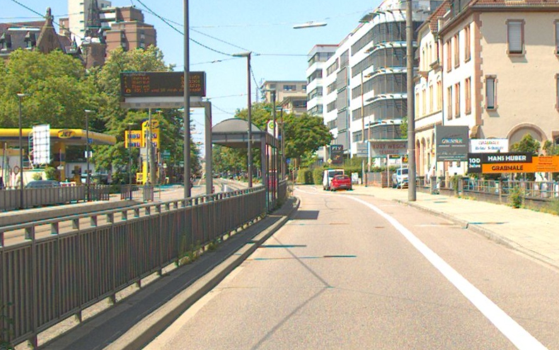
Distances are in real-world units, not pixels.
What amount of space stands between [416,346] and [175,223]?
7169mm

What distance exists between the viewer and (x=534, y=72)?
6440 cm

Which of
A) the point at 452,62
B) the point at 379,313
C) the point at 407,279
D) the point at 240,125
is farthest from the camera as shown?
the point at 452,62

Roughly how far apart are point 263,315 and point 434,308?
6.23 ft

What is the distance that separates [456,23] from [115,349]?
63.5 meters

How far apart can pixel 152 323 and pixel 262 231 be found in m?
15.4

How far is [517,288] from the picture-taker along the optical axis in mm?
13126

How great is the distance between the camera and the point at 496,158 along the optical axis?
169ft

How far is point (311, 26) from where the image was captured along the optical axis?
5174cm

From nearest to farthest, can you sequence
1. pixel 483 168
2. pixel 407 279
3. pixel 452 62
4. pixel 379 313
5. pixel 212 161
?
pixel 379 313
pixel 407 279
pixel 212 161
pixel 483 168
pixel 452 62

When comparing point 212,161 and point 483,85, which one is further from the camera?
point 483,85

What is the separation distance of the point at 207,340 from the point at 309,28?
143ft

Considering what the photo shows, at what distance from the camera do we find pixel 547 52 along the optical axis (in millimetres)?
64382

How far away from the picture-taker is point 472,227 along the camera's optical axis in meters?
27.3

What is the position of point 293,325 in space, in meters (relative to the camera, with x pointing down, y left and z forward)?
(1.41, -0.14, 10.09)

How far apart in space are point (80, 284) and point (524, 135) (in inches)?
1780

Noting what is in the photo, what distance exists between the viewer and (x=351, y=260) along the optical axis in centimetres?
1768

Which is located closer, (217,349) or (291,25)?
(217,349)

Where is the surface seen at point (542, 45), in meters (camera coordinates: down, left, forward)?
(-7.99, -16.94, 64.40)

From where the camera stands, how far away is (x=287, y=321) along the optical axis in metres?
10.2

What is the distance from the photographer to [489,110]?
6426cm

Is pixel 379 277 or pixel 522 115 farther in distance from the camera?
pixel 522 115

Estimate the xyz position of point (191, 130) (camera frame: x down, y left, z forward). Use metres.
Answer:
(-0.72, 1.48, 17.56)
